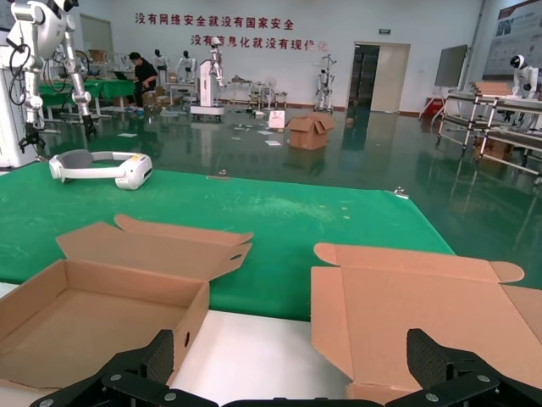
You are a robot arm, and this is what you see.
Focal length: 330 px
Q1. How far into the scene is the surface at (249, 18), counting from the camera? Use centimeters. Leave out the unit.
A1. 596.3

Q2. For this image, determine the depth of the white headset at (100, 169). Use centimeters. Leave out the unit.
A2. 85.7

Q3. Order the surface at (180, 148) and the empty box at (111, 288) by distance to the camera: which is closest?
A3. empty box at (111, 288)

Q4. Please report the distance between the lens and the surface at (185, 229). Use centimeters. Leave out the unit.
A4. 70.5

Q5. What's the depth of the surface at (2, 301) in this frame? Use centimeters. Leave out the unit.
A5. 41.7

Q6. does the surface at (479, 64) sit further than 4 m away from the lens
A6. yes

